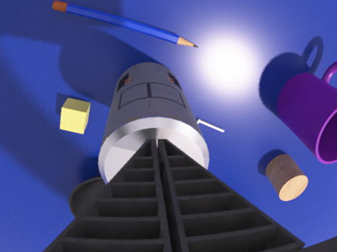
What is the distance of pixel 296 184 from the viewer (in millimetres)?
277

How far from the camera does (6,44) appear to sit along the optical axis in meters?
0.198

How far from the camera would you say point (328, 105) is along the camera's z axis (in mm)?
193

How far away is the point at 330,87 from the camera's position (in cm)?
21.1

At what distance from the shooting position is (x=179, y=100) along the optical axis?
0.158 metres

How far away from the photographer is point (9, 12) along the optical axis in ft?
0.601

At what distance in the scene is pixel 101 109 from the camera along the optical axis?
9.74 inches

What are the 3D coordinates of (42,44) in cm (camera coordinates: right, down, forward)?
(-12.2, -8.0, 20.5)

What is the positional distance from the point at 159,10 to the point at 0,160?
10.81 inches

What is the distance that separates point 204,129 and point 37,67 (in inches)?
7.63

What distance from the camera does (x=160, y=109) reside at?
5.27 inches

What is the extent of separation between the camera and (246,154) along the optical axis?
299mm

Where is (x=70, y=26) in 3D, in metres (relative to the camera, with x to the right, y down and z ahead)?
(-0.091, -0.094, 0.201)

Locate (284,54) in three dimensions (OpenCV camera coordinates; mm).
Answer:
(129, -75, 239)
